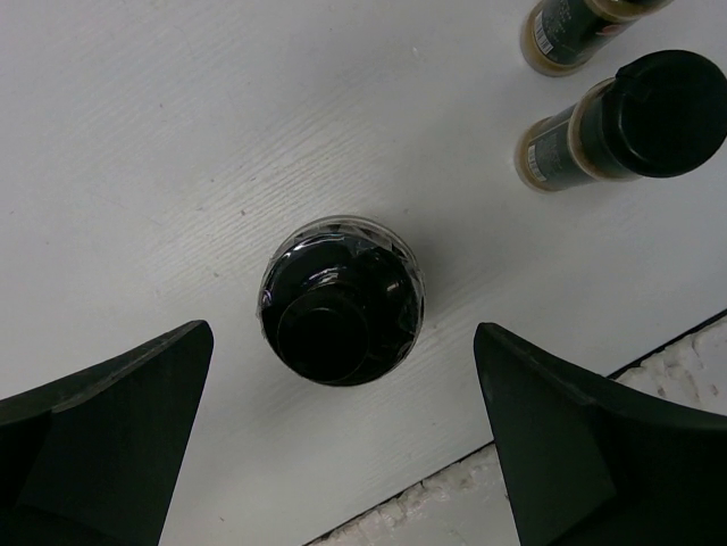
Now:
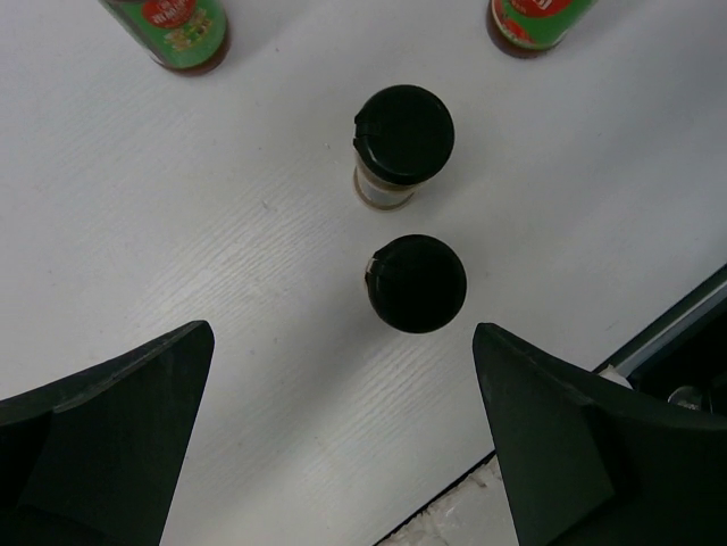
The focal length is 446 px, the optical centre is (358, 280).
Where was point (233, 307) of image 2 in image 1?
[363, 169]
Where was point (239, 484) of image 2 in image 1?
hidden
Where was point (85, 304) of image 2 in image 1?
[198, 146]
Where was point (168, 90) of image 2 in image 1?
out of view
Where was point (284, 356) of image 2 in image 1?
[413, 231]
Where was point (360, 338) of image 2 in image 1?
[501, 221]
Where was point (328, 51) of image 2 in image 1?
out of view
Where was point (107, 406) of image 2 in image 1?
on the gripper
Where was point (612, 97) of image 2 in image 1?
out of view
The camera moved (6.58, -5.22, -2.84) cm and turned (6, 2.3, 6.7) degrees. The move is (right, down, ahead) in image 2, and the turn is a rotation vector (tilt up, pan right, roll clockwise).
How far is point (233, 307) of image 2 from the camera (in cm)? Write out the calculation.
In image 1: (363, 169)
Lens distortion: small
With the camera's turn undone = (363, 169) rotated by (-6, -2.3, -6.7) degrees = (335, 219)
Parallax in x = 335 - 233 = 102 px
Pixels from centre = 335 - 358 = -23 px
Depth = (focal length * move right - pixels from centre * move ahead) / parallax = (446 * 6.58 - (-23) * (-2.84)) / 102 = (2934.68 - 65.32) / 102 = 2869.36 / 102 = 28.1 cm
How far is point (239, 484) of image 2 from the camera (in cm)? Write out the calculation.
In image 1: hidden, so can't triangulate
Depth by eye ≈ 28.4 cm
